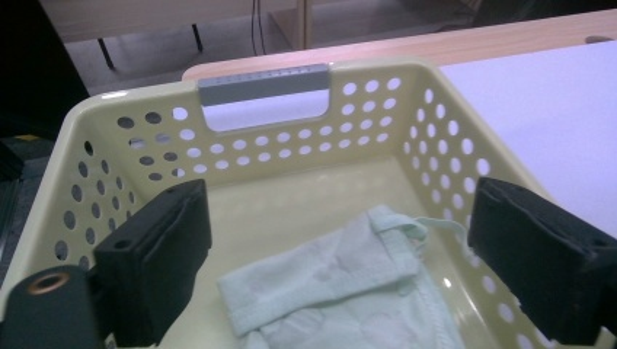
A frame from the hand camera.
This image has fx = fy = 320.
Measured from the camera, is the spot at pixel (510, 215) farther than the cloth located at (342, 282)? -> no
Distance of the spot at pixel (317, 96) from the lens? -> 30.4 centimetres
Say how much deeper the spot at pixel (379, 22) sits than the spot at pixel (563, 279). -> 172.0 centimetres
How far is the spot at pixel (95, 82) from me, looking through this camera? -> 137.0 centimetres
does the spot at pixel (15, 205) sit closer to the lens than the spot at pixel (106, 314) does -> no
Measure how far the spot at pixel (15, 205) and the cloth located at (342, 282) are from each other. -> 128.5 centimetres
